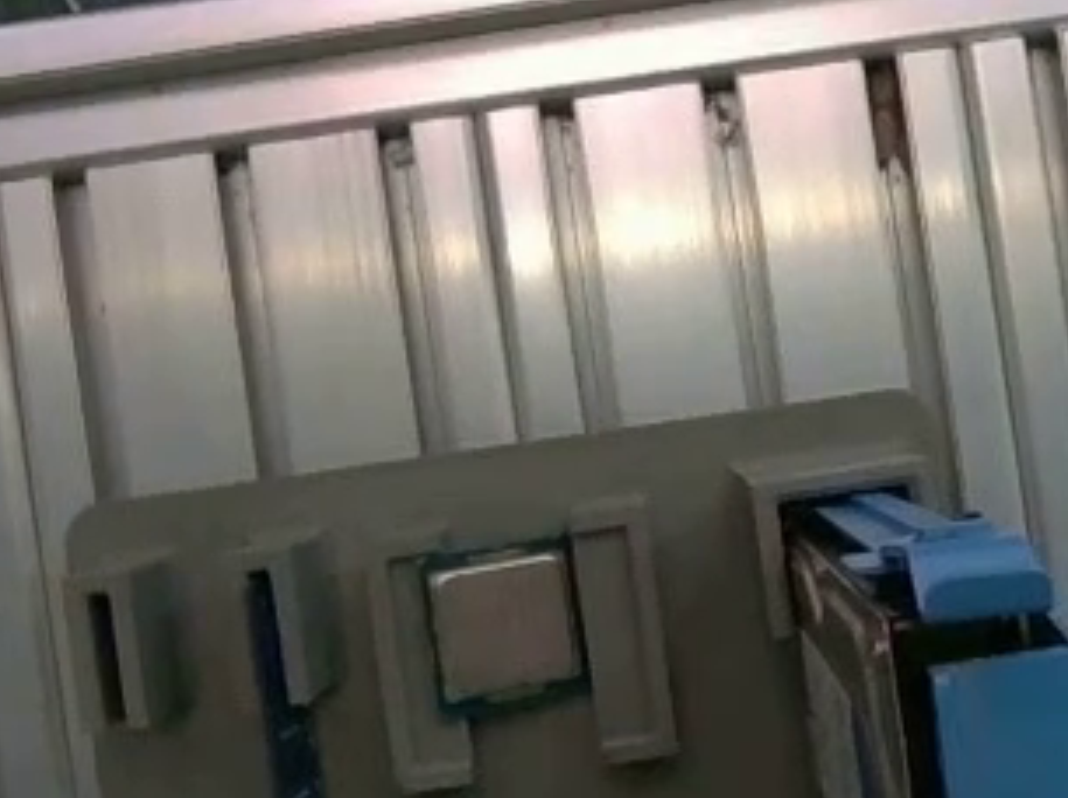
the chip near [509, 624] how wide
Use cm.
Answer: 3.2
Tell me how far it is between the disk near [992, 733] and the chip near [509, 624]. Use cm.
Answer: 16.3
Tell me which of the disk near [992, 733] and the chip near [509, 624] sits nearer to the lens.
Answer: disk
